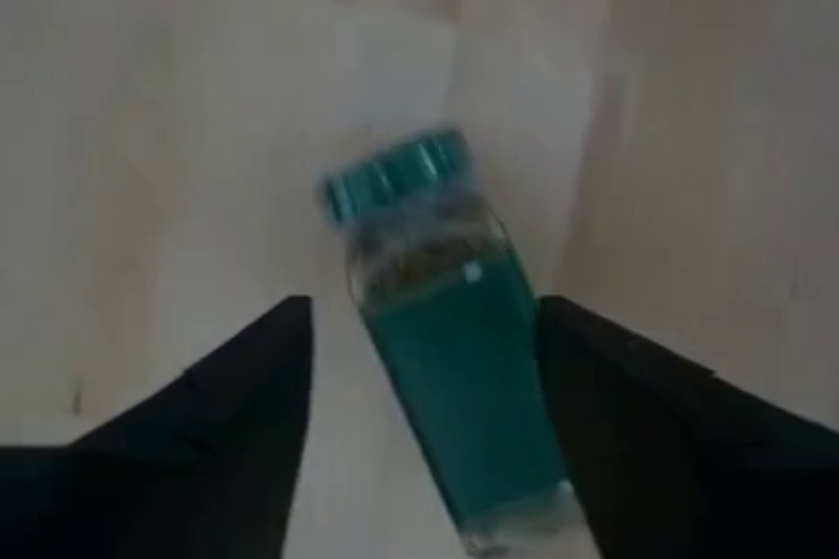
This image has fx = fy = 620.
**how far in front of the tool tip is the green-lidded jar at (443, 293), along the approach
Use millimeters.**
Approximately 29 millimeters.

